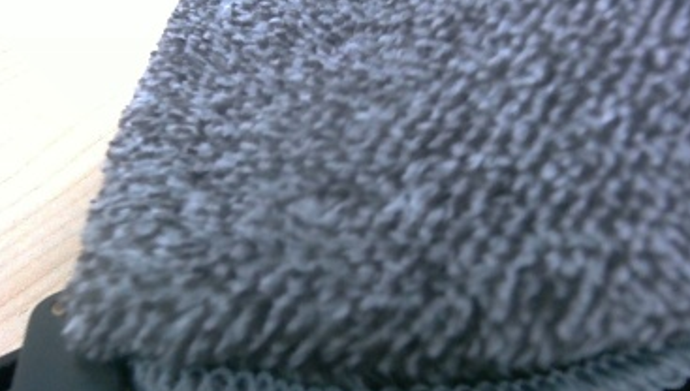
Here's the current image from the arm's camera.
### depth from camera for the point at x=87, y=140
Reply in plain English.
The camera is separated from the point at x=87, y=140 by 0.122 m.

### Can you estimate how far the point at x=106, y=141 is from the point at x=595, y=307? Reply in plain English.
The segment joining the point at x=595, y=307 and the point at x=106, y=141 has a length of 0.129 m.

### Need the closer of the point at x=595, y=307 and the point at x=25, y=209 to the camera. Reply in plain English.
Comparing the point at x=595, y=307 and the point at x=25, y=209, the smaller distance from the camera belongs to the point at x=595, y=307.

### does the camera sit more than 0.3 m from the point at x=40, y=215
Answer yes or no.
No.

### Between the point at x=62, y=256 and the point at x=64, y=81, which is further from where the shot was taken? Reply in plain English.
Of the point at x=64, y=81 and the point at x=62, y=256, the more remote from the camera is the point at x=64, y=81.

